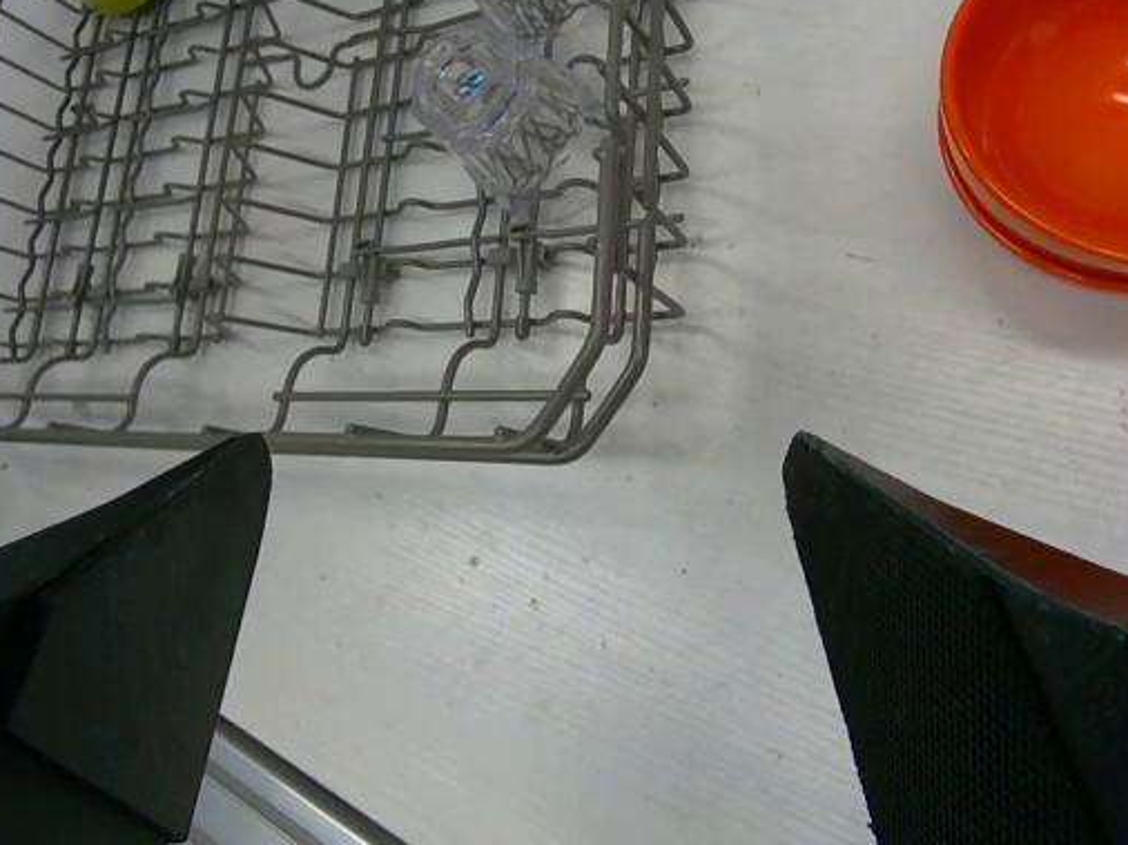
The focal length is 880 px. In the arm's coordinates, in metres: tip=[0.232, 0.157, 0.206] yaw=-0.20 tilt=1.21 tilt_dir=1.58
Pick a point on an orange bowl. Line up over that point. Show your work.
Orange bowl: pixel (1082, 63)
Where the gripper would land: (778, 505)
Gap right in the image ~ 0.109 m
Gap up in the image ~ 0.121 m
Image right, in the arm's axes = (cos(yaw), sin(yaw)) = (cos(-0.20), sin(-0.20)) = (0.980, -0.199)
Image up, in the arm's axes = (-sin(yaw), cos(yaw)) = (0.199, 0.980)
Move = gap right * image right + gap up * image up = 0.109 * (0.980, -0.199) + 0.121 * (0.199, 0.980) = (0.131, 0.097) m
Goal = tip + move = (0.232, 0.157) + (0.131, 0.097) = (0.363, 0.254) m
Length of the move = sqrt(0.131**2 + 0.097**2) = 0.163 m
Lined up before moving (within 0.02 m)? 0.163 >= 0.02, so no
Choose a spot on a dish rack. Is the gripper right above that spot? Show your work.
Dish rack: pixel (170, 226)
Where the gripper would land: (778, 505)
Gap right in the image ~ -0.324 m
Gap up in the image ~ 0.165 m
Image right, in the arm's axes = (cos(yaw), sin(yaw)) = (cos(-0.20), sin(-0.20)) = (0.980, -0.199)
Image up, in the arm's axes = (-sin(yaw), cos(yaw)) = (0.199, 0.980)
Move = gap right * image right + gap up * image up = -0.324 * (0.980, -0.199) + 0.165 * (0.199, 0.980) = (-0.285, 0.226) m
Goal = tip + move = (0.232, 0.157) + (-0.285, 0.226) = (-0.053, 0.383) m
Length of the move = sqrt((-0.285)**2 + 0.226**2) = 0.364 m
Lined up (within 0.02 m)? 0.364 >= 0.02, so no
